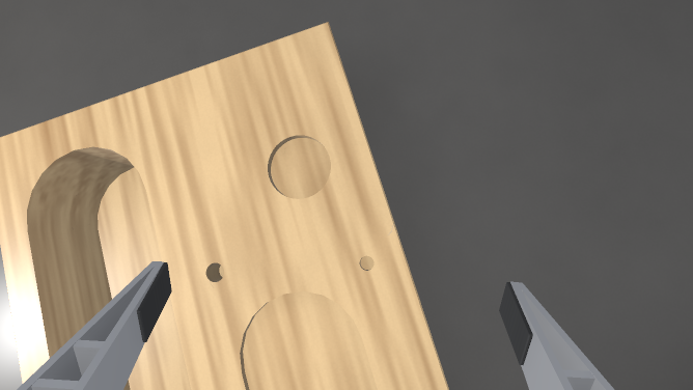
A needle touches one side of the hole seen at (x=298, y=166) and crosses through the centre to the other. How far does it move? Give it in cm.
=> 2.3 cm
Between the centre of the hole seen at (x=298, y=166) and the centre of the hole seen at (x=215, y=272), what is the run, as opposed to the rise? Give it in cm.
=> 4.8 cm
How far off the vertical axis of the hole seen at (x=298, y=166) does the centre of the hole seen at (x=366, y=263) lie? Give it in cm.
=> 4.2 cm
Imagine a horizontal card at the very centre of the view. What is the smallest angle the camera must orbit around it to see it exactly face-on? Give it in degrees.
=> 8°
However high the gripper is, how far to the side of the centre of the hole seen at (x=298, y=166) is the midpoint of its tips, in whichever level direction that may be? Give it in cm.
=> 4.2 cm
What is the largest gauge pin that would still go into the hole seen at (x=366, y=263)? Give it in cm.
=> 0.5 cm
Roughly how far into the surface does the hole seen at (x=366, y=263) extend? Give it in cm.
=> 0.4 cm
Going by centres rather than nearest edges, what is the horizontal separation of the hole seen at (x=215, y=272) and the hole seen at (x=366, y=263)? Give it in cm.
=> 5.5 cm
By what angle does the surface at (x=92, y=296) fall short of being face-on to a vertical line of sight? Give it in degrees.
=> 90°
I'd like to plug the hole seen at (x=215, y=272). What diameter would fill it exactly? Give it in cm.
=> 0.7 cm
